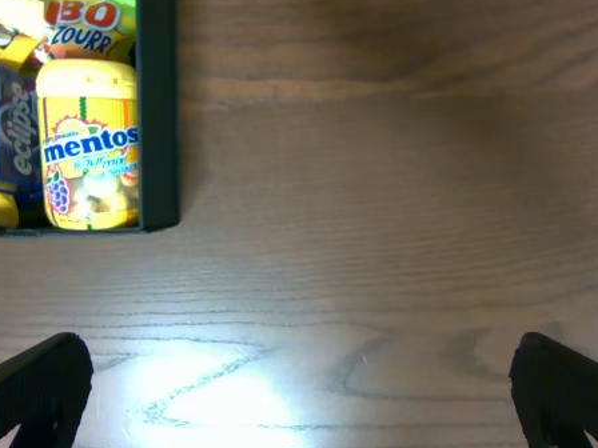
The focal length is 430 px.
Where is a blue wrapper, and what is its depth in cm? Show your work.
Position in the image: (4, 115)
Edges: (6, 68), (6, 192)
Size in the image = 192 - 68 = 124 px
Actual size ≈ 7.7 cm
Depth = focal length × actual size / size in the image = 430 × 7.7 / 124 = 26.7 cm
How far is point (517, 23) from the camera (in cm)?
33.2
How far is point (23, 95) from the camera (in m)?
0.270
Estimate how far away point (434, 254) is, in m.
0.331
